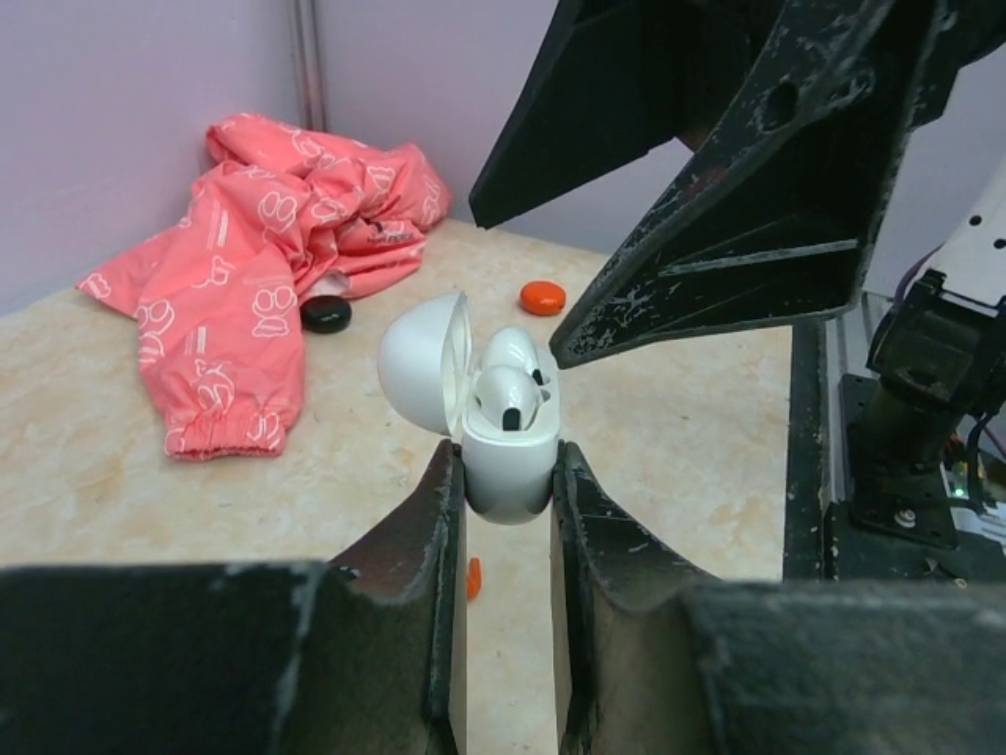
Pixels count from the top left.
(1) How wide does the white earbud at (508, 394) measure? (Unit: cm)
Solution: 1.5 cm
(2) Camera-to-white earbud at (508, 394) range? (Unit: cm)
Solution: 12.2 cm
